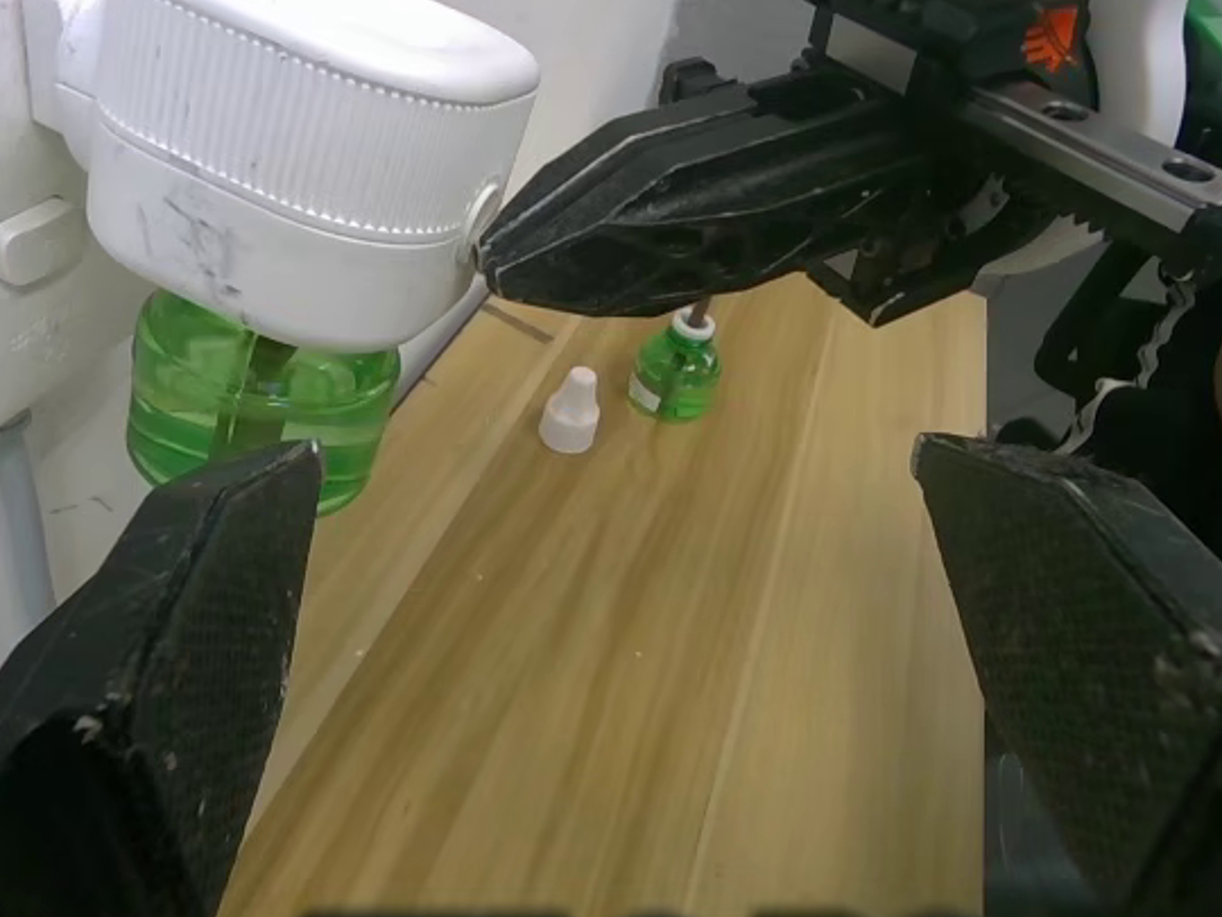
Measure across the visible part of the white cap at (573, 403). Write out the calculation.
Actual span ≈ 4.1 cm
Edges: (562, 451), (583, 367)
Span in the image = √((583 - 562)² + (451 - 367)²) = 87 px
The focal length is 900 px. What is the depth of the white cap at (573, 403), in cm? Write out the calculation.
Distance from the camera = focal length · actual span / span in the image = 900 · 4.1 / 87 = 42.4 cm
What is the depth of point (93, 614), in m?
0.07
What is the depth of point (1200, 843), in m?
0.06
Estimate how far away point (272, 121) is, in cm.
9.8
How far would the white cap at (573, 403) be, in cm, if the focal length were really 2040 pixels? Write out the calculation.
Distance from the camera = focal length · actual span / span in the image = 2040 · 4.1 / 87 = 96.1 cm
